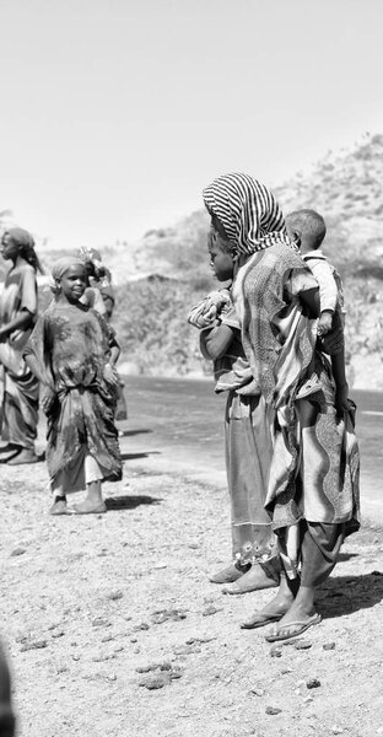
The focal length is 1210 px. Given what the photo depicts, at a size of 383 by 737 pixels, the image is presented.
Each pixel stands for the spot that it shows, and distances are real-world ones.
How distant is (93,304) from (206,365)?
16.4 m

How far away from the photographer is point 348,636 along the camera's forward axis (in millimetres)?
4891

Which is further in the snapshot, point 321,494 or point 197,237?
point 197,237

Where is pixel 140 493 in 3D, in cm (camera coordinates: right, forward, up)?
(-41, 965, -99)

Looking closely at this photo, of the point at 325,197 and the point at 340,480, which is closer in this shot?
the point at 340,480

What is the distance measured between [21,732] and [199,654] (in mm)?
899

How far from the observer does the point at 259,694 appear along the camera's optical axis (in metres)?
4.53

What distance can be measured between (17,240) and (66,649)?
6.51 meters

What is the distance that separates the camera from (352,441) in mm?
5012

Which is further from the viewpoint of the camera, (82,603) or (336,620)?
(82,603)

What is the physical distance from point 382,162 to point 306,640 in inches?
2476

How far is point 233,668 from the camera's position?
486 centimetres

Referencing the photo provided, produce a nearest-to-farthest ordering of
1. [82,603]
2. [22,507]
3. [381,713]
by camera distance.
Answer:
[381,713] < [82,603] < [22,507]

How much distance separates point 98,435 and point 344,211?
2010 inches

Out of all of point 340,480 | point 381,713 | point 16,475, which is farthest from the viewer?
point 16,475

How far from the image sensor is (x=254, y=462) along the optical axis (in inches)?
227

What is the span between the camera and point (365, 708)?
4.21 meters

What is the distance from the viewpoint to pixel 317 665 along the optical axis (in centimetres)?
467

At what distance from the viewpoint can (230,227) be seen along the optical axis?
5195 millimetres

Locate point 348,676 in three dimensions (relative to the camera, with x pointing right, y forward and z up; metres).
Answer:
(0.58, 4.50, -1.14)

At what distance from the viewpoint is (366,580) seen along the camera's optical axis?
5.91 m

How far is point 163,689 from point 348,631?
0.79m

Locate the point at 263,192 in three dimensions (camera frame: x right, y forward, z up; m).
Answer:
(0.30, 5.11, 0.74)
